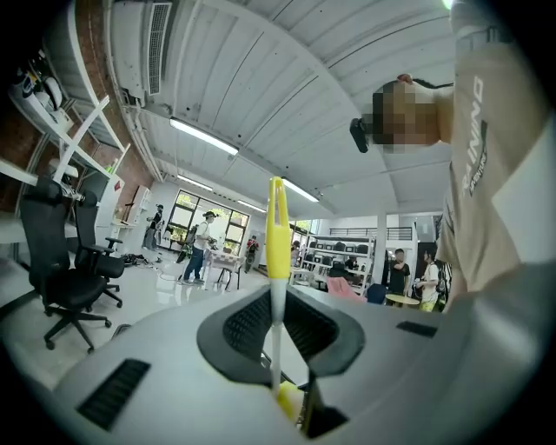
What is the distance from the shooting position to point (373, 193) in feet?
9.006

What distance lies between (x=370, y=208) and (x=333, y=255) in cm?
181.3

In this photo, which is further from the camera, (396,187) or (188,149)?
(188,149)

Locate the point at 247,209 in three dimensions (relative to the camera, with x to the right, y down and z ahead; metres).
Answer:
(-1.342, -0.489, 5.827)

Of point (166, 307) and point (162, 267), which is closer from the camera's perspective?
point (166, 307)

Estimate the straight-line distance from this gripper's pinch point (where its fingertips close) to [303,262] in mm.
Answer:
4296

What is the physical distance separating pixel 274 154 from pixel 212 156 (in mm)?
1614

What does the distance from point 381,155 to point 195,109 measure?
3024 mm

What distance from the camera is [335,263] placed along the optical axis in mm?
3137

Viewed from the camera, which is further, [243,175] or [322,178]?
[243,175]

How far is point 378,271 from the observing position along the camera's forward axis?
267.5 centimetres

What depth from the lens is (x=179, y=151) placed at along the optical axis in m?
2.799

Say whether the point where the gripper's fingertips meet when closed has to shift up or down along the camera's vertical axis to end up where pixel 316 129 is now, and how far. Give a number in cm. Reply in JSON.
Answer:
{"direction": "up", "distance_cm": 143.4}

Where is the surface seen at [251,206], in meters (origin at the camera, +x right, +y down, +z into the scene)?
(-1.015, -0.572, 5.171)

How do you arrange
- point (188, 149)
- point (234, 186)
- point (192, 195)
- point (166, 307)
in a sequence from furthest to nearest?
point (192, 195)
point (234, 186)
point (188, 149)
point (166, 307)

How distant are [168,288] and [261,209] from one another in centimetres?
403.8

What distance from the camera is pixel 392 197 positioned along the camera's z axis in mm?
2511

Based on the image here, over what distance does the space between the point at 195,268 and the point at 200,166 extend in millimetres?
2859

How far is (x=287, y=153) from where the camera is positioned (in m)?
2.368

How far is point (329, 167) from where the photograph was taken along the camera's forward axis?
2.437m

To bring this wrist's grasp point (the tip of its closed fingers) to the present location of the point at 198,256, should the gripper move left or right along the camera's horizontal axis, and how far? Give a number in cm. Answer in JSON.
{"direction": "left", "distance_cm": 174.4}

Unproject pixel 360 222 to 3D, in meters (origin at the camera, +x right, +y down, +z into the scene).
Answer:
(3.428, 0.092, 4.815)

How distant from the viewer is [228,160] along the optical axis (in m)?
2.910

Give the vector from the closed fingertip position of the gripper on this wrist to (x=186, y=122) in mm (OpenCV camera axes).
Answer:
(-1385, -1544, 1371)

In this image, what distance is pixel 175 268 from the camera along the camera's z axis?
291.6cm

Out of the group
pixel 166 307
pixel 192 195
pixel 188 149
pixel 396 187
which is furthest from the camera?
pixel 192 195

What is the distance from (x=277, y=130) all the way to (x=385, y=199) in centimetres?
307.4
